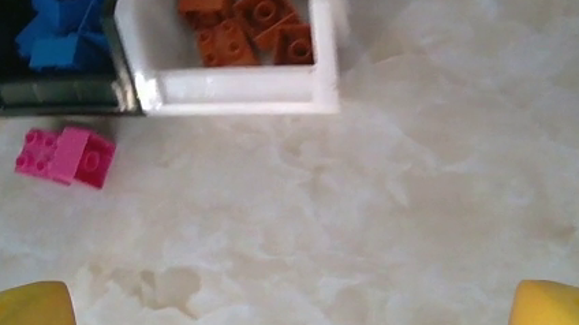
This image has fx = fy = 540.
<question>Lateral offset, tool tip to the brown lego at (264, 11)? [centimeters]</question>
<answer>Left by 1.6 centimeters.</answer>
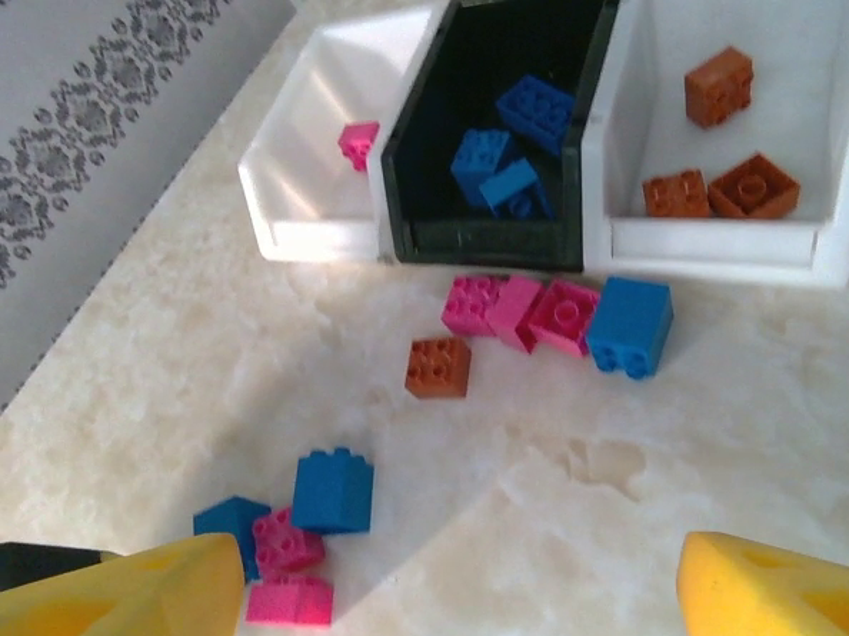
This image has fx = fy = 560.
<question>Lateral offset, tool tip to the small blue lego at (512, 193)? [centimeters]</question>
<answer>Right by 3.1 centimeters.</answer>
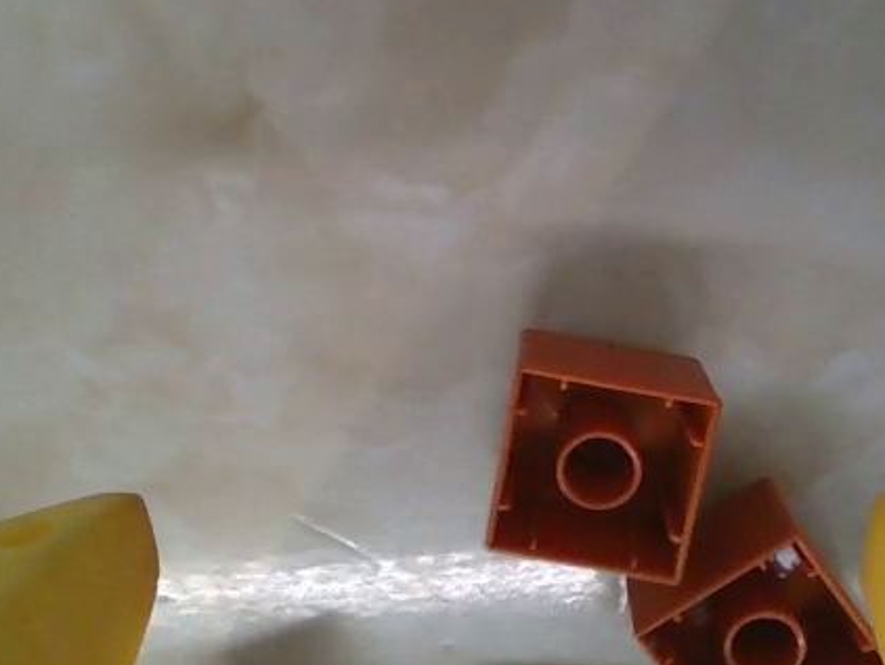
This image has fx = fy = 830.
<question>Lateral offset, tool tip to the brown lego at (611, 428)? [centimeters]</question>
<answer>Right by 1.6 centimeters.</answer>
